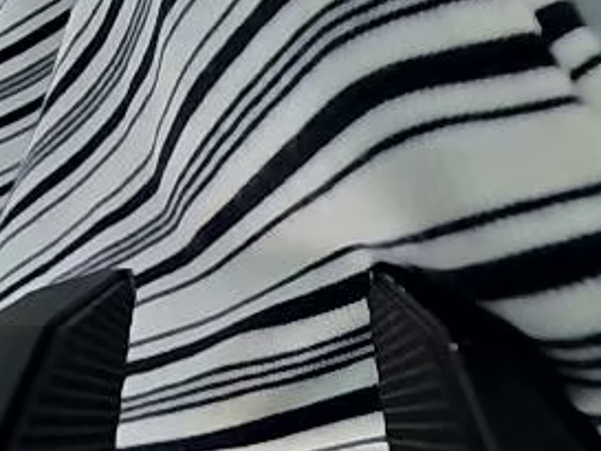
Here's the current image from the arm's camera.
**Question:** does the spot at pixel (500, 243) exceed 13 cm in distance from the camera
Yes or no?
**Answer:** no

**Question:** does the spot at pixel (298, 144) exceed 5.2 cm in distance from the camera
Yes or no?
**Answer:** yes

**Question:** does the spot at pixel (571, 443) exceed 10 cm in distance from the camera
Yes or no?
**Answer:** no

**Question:** does the spot at pixel (465, 100) exceed 20 cm in distance from the camera
Yes or no?
**Answer:** no

**Question:** does the spot at pixel (575, 392) exceed 18 cm in distance from the camera
Yes or no?
**Answer:** no

**Question:** does the spot at pixel (141, 58) exceed 30 cm in distance from the camera
Yes or no?
**Answer:** no

**Question:** depth of the spot at pixel (406, 161)
Give it in centimeters.
**Answer:** 9.0

